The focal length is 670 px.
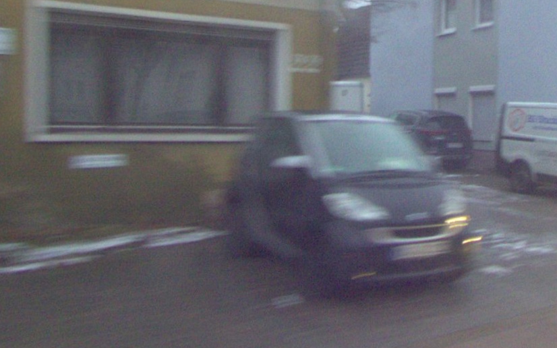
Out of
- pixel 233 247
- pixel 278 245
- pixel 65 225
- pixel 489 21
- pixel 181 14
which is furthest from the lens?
pixel 489 21

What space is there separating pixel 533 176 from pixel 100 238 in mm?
9056

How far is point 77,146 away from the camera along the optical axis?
8.69m

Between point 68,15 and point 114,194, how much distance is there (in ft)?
7.19

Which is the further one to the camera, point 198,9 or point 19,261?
point 198,9

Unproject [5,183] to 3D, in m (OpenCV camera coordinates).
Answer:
(-3.10, 0.09, 8.41)

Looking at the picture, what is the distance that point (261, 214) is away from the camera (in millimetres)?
6742

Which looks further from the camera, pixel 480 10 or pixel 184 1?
pixel 480 10

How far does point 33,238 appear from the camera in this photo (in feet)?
25.9

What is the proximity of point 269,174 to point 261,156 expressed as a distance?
325 millimetres

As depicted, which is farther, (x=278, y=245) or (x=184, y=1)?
(x=184, y=1)

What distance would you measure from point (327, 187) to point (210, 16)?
4.24 meters

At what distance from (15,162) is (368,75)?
726 inches

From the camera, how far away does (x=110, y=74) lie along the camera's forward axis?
8883mm

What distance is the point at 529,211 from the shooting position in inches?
427

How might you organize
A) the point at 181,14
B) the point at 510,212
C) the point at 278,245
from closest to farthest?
the point at 278,245 < the point at 181,14 < the point at 510,212

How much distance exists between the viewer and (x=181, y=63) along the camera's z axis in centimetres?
943

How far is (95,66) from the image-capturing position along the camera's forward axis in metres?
8.91

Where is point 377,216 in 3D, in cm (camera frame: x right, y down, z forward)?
(84, 34, 556)

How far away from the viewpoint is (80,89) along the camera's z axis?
8.88 metres

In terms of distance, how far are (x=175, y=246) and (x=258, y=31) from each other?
3402 millimetres

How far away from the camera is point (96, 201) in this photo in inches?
346

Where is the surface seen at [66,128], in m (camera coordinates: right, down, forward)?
(-2.55, -0.55, 8.77)
